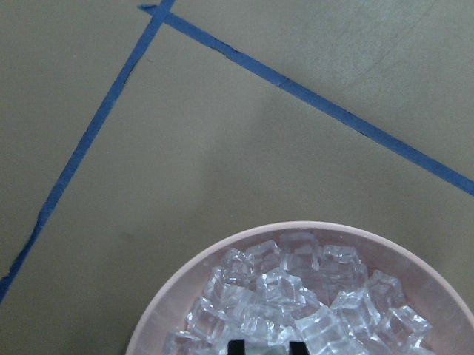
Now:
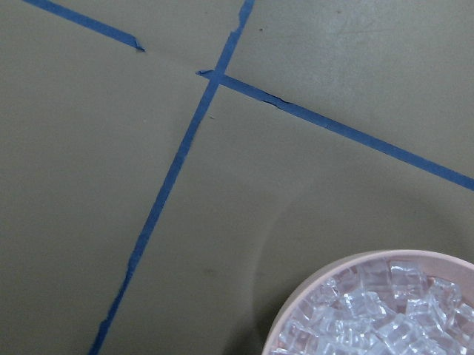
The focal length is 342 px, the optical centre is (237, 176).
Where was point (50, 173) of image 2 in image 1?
out of view
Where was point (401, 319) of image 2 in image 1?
[325, 313]
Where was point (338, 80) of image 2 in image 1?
[300, 33]
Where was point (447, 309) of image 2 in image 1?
[385, 309]
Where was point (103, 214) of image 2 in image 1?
[16, 157]
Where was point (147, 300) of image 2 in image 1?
[54, 259]
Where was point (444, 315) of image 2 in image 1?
[378, 315]
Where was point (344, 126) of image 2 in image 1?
[299, 87]
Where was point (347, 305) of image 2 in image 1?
[265, 289]
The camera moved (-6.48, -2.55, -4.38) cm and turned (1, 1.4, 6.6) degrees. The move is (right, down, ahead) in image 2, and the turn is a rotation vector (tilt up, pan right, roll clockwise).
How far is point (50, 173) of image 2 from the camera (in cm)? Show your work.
Same point in image 1: out of view, so can't triangulate
Depth by eye ≈ 32.8 cm
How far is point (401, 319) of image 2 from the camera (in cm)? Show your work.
Same point in image 1: (325, 313)
Lens distortion: small
Without the rotation = (325, 313) rotated by (-1, -1.4, -6.6) degrees = (332, 308)
Parallax in x = 332 − 401 = -69 px
Pixels from centre = 332 − 237 = 95 px
Depth = (focal length × move right − pixels from centre × move ahead) ÷ parallax = (342 × (-6.48) − 95 × (-4.38)) ÷ (-69) = (-2216.16 − (-416.1)) ÷ (-69) = -1800.06 ÷ (-69) = 26.1 cm
